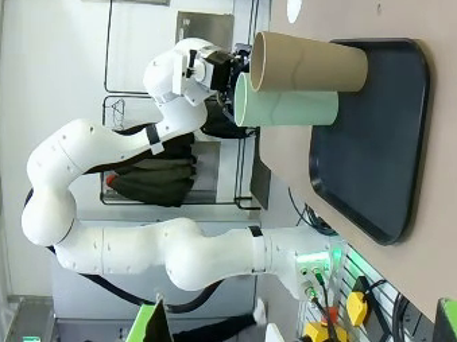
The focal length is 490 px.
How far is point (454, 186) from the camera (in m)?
0.50
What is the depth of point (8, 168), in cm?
406.6
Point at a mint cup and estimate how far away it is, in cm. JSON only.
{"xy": [255, 108], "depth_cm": 73.2}
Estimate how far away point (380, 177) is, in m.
0.65
